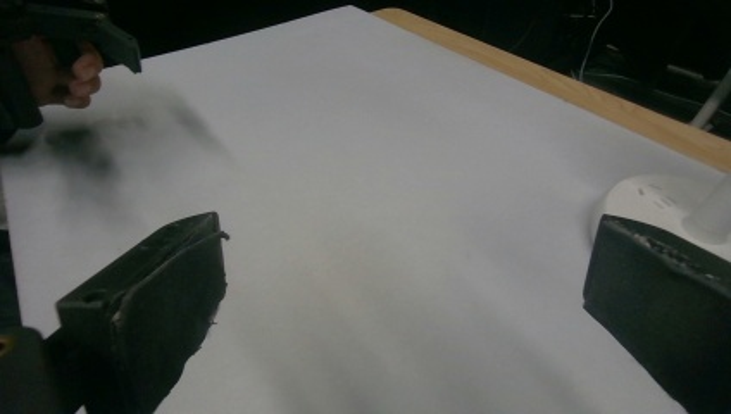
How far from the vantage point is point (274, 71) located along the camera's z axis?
0.46 meters

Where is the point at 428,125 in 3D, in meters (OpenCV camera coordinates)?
(0.065, -0.084, 0.378)

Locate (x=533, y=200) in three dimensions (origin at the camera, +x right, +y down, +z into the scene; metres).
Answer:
(0.138, -0.006, 0.304)

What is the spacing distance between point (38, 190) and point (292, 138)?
0.22 metres

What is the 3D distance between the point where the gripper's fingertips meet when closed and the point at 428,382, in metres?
0.13

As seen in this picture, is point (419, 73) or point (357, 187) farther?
point (419, 73)

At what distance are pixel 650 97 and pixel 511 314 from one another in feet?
6.27

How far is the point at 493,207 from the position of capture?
299 mm

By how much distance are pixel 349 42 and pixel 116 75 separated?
29.6 cm

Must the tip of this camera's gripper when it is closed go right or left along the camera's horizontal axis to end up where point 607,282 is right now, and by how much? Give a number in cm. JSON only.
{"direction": "right", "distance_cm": 4.4}

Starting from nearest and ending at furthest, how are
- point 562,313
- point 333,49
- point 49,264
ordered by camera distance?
point 562,313 → point 49,264 → point 333,49

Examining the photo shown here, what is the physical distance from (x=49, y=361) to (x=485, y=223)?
273 millimetres

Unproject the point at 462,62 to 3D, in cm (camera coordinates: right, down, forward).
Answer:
(12.6, -18.4, 47.3)

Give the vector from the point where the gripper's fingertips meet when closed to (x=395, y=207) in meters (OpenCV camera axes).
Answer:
(0.016, -0.008, 0.187)

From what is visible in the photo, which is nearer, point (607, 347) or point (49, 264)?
point (607, 347)

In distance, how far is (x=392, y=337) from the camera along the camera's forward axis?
0.739 feet

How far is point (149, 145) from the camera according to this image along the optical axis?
35.5 cm

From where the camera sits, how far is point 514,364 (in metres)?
0.21

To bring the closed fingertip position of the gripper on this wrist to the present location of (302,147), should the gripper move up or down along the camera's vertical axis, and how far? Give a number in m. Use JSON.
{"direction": "up", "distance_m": 0.065}

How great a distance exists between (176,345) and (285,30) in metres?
0.56

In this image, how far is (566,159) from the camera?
0.34m

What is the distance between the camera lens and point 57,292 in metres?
0.25

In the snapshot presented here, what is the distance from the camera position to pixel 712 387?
6.2cm

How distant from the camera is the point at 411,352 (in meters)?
0.22

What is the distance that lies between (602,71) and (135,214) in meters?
2.12

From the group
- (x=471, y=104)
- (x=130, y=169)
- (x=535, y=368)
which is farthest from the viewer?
(x=471, y=104)

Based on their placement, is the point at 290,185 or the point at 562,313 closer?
the point at 562,313
